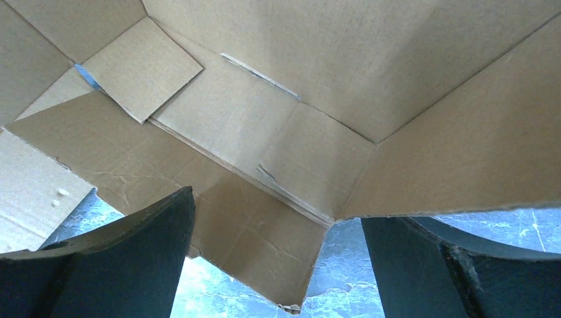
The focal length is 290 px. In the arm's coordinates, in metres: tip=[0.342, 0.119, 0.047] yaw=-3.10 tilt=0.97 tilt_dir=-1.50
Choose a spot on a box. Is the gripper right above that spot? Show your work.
Box: at (330, 112)
Spot straight below the gripper: (278, 191)
Gap right in the picture: about 0.032 m
Gap up in the picture: about 0.048 m
Picture right, in the arm's axes = (cos(yaw), sin(yaw)) = (cos(-3.10), sin(-3.10)) = (-0.999, -0.042)
Picture up, in the arm's axes = (-sin(yaw), cos(yaw)) = (0.042, -0.999)
Move = gap right * picture right + gap up * picture up = 0.032 * (-0.999, -0.042) + 0.048 * (0.042, -0.999) = (-0.030, -0.049) m
New position = tip + move = (0.342, 0.119) + (-0.030, -0.049) = (0.312, 0.070) m
Length of the move = sqrt((-0.030)^2 + (-0.049)^2) = 0.057 m
Lined up (within 0.02 m)? 0.057 >= 0.02, so no
